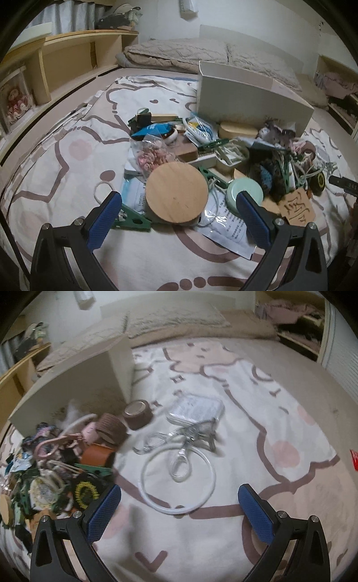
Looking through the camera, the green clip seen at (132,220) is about twelve centimetres away.
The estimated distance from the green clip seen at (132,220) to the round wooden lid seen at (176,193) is five centimetres.
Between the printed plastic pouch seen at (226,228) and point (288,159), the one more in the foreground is the printed plastic pouch seen at (226,228).
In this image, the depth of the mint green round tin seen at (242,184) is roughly sixteen centimetres.
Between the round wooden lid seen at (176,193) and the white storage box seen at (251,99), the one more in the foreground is the round wooden lid.
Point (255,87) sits twenty-one centimetres from the camera.
